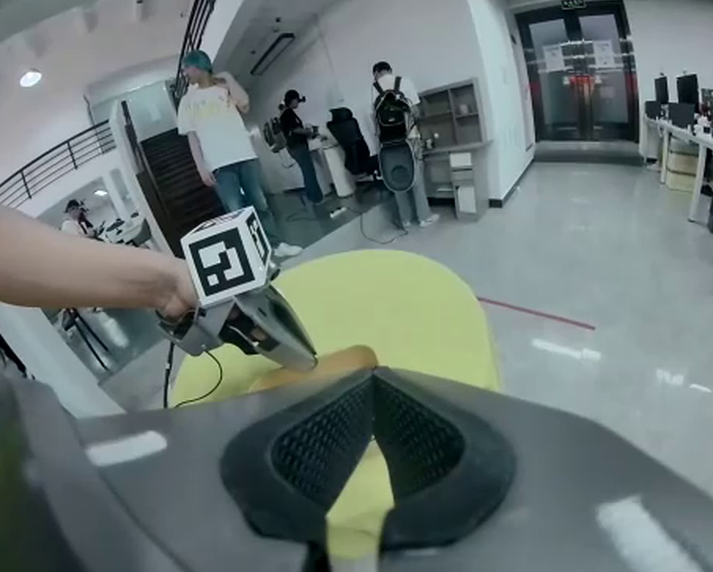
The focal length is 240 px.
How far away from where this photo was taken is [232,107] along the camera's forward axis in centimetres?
136.2

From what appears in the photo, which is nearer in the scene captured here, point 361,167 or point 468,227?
point 468,227

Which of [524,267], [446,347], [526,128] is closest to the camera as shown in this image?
[446,347]

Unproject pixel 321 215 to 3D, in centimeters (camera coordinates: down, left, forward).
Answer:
(-81.8, 41.2, 268.2)

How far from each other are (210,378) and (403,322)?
37.2 centimetres

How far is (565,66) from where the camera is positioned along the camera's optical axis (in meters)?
1.942

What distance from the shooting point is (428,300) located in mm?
413

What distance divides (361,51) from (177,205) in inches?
143.34

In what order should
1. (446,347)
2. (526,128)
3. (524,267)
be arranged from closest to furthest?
1. (446,347)
2. (524,267)
3. (526,128)

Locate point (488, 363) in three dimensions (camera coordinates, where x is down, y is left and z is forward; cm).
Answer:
(10.5, -16.9, 28.1)

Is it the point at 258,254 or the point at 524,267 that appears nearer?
the point at 258,254

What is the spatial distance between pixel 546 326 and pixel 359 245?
68.67 inches

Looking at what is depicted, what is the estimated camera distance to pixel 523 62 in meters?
2.243

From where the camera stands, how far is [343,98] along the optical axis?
8.415 ft

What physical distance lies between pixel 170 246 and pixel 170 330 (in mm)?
3229

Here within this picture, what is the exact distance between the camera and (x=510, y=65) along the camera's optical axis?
5.808 feet

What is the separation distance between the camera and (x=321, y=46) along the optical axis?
2216 millimetres

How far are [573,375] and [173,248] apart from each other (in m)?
3.834

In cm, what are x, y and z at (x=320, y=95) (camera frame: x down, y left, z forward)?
(-269.8, 56.9, 276.0)

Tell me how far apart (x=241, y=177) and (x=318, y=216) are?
3.752ft

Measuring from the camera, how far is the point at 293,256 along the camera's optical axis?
1963 millimetres

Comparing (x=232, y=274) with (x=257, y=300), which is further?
(x=257, y=300)

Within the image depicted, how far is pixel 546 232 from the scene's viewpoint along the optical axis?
5.089 feet
